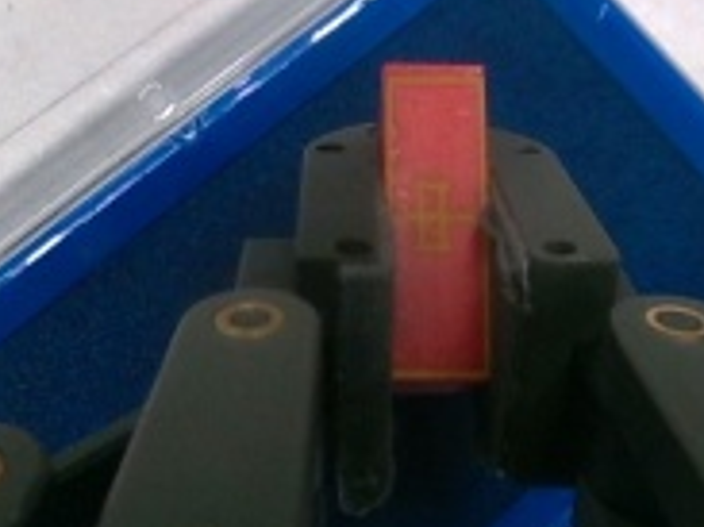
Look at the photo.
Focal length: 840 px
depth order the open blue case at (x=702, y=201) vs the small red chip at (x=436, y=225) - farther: The open blue case.
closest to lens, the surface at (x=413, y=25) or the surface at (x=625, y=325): The surface at (x=625, y=325).
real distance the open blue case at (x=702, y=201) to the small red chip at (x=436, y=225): 5 centimeters.
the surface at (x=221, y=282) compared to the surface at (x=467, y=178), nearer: The surface at (x=467, y=178).
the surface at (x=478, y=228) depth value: 10 centimeters.
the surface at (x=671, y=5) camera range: 15 centimeters.
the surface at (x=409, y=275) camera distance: 10 centimeters.
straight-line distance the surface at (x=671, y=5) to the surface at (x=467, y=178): 8 centimeters.
